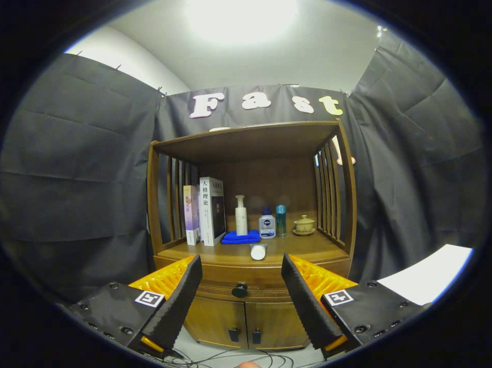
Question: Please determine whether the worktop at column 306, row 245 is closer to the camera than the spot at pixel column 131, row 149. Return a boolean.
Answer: True

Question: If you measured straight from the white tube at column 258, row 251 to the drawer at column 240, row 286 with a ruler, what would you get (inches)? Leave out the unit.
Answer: 4.4

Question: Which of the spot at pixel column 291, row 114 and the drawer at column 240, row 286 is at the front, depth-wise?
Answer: drawer at column 240, row 286

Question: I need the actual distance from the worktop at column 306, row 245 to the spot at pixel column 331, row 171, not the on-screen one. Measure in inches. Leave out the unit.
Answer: 11.2

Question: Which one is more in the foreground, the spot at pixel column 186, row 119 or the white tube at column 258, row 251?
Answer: white tube at column 258, row 251

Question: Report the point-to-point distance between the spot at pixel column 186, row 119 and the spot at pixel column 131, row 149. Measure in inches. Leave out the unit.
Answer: 22.9

